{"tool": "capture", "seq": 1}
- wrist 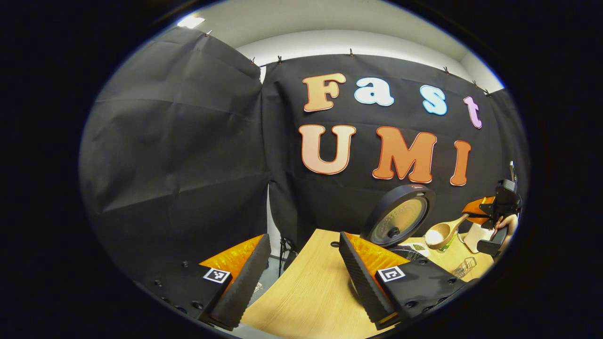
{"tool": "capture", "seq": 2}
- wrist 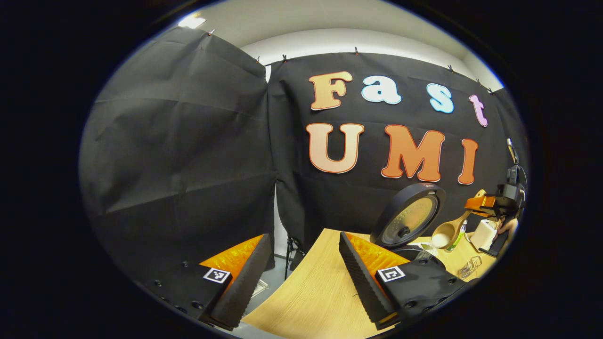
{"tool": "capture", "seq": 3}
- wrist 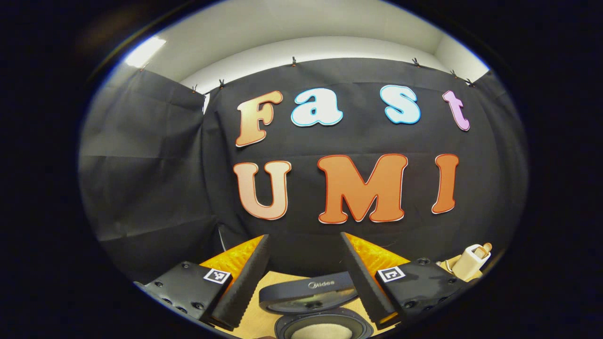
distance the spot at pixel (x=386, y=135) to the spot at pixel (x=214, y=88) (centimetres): 121
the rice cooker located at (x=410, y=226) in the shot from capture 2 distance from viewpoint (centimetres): 34
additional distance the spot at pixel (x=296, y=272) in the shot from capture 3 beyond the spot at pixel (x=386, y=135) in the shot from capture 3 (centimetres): 14
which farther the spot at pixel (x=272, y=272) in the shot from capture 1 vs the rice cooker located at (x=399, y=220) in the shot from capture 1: spot at pixel (x=272, y=272) in the shot from capture 1
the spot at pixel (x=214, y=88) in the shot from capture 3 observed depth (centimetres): 85
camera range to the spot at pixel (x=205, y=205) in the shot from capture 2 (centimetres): 52
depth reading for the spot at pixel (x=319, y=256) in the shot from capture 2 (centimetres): 58
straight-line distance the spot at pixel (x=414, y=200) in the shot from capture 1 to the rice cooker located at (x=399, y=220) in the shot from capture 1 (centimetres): 9
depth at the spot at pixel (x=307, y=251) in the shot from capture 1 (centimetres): 63
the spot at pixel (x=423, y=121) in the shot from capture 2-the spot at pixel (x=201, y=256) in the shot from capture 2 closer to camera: spot at pixel (x=201, y=256) in the shot from capture 2
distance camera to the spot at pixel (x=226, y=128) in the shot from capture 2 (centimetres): 64
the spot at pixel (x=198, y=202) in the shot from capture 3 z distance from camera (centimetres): 73
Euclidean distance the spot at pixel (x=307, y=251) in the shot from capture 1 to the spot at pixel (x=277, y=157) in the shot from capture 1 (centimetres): 71
